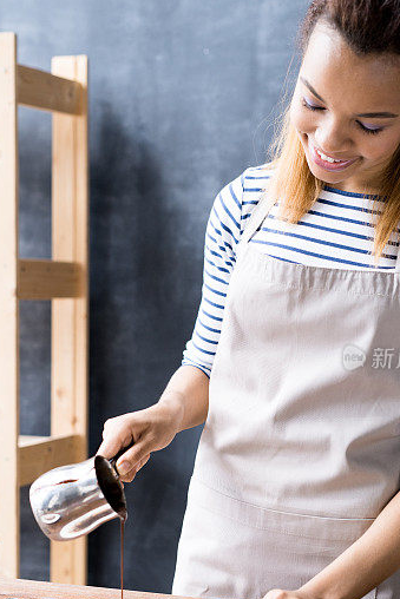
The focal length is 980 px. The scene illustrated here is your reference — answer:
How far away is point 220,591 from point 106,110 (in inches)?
66.8

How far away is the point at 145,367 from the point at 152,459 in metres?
0.27

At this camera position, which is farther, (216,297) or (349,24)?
(216,297)

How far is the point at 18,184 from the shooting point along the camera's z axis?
9.44 ft

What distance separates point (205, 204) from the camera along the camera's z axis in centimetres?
286

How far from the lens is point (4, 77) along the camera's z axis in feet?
8.68

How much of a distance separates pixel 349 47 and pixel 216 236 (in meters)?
0.51

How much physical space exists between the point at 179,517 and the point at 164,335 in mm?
538

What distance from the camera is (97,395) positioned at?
2956 millimetres

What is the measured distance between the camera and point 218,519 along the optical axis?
1699 mm

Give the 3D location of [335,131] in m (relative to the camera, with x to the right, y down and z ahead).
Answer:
(0.21, -0.26, 1.51)

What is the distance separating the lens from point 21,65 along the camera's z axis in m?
2.77

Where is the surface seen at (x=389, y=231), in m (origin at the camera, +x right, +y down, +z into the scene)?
(0.32, -0.11, 1.67)

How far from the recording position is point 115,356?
294 centimetres

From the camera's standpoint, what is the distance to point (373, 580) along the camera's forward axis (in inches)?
55.0

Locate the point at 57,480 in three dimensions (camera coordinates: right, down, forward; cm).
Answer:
(-19, 24, 132)

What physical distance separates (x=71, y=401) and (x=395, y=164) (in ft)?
4.79

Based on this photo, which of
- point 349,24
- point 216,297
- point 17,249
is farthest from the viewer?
point 17,249

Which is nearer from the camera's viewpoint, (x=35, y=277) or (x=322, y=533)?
(x=322, y=533)

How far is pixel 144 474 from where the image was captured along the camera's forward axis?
2905 mm

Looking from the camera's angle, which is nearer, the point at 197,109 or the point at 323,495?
the point at 323,495

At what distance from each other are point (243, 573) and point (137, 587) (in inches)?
52.9

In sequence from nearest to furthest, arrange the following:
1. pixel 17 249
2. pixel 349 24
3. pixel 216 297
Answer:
pixel 349 24, pixel 216 297, pixel 17 249
